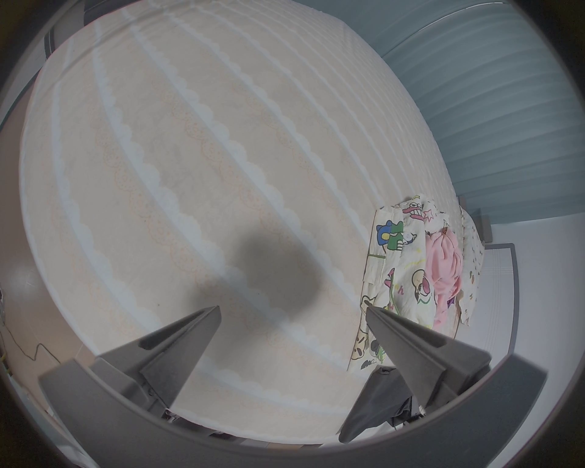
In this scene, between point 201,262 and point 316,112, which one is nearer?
point 201,262

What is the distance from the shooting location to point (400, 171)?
0.953ft

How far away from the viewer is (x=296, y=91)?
17.7cm

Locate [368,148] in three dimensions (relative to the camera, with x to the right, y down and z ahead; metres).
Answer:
(0.134, -0.148, 0.238)

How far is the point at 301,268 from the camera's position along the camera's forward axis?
15.8 centimetres

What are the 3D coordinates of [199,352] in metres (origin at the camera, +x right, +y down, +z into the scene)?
(-0.047, 0.061, 0.062)

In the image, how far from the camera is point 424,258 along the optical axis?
177 millimetres

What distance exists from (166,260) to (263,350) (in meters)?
0.118

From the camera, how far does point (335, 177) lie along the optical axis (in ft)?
0.625

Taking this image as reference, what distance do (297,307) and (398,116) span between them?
0.589 metres

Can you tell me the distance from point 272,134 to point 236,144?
0.145 feet

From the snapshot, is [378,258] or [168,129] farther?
[378,258]

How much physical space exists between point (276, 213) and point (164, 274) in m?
0.110

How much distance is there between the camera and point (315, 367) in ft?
0.511

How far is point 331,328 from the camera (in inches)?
6.72

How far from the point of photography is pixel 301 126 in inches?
6.85

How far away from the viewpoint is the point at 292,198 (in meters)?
0.159

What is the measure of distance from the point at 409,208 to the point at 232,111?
0.288 meters

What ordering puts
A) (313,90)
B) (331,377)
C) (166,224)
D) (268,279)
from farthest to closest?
(313,90)
(331,377)
(268,279)
(166,224)

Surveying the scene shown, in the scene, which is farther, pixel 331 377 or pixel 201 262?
pixel 331 377

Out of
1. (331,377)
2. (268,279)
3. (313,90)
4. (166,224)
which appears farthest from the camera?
(313,90)

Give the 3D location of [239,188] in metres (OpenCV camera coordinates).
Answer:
(-0.046, -0.041, 0.135)

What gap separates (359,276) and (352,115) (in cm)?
26.9
